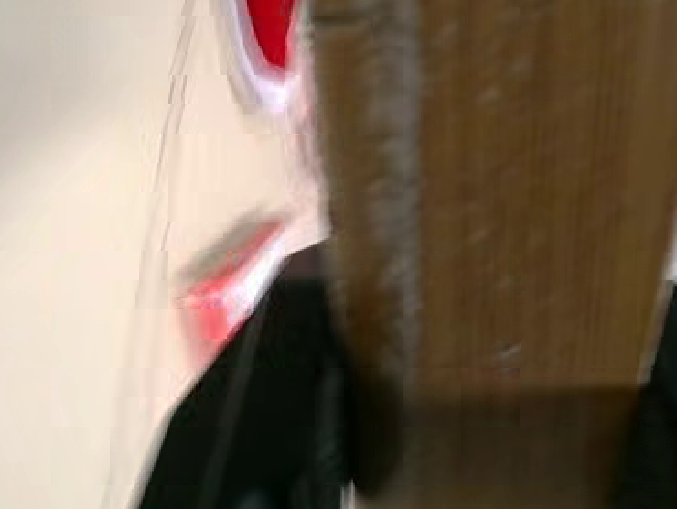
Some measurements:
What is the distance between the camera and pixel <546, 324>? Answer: 6.1 centimeters.
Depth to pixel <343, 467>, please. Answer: 7.3 centimeters.
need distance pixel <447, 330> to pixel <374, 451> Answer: 1.7 centimeters.
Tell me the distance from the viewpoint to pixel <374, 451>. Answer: 7.3 centimeters.
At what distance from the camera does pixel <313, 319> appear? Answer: 7.2 centimeters.
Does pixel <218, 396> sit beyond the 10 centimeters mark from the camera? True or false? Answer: False.
